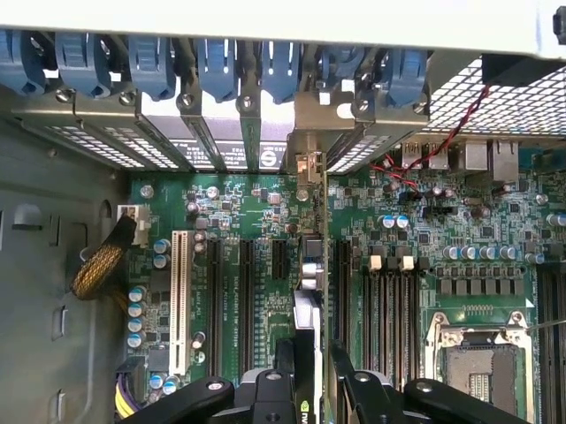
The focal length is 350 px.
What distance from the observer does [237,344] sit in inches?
8.70

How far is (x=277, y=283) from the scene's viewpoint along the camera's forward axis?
0.226 m

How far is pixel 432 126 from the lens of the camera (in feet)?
0.630

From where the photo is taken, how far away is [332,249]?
0.228 m

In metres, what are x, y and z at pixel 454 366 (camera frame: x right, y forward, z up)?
(0.114, 0.229, -0.100)

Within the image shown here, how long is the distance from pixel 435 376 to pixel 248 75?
0.724ft

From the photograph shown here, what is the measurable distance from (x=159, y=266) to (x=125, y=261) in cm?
2.3

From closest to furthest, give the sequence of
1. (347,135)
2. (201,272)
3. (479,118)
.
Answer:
1. (347,135)
2. (479,118)
3. (201,272)

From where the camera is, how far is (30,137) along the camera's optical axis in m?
0.135

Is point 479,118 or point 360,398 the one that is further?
point 479,118

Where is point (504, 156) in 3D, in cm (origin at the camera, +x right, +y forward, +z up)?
(13.6, 21.1, 3.6)

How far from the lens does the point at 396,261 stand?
214 millimetres

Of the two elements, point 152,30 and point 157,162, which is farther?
point 157,162

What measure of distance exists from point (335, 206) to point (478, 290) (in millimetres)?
110

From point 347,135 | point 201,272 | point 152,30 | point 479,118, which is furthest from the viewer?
point 201,272

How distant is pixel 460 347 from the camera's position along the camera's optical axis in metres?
0.230

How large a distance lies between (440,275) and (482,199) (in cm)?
6.1

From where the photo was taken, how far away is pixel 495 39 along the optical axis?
0.272 ft

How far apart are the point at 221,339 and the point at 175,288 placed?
0.146 feet

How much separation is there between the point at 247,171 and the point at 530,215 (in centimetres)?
19.9

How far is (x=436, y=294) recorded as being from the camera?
9.15 inches

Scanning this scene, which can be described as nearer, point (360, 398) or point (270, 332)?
point (360, 398)

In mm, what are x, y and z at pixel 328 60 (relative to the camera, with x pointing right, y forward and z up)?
(15, 113, 51)
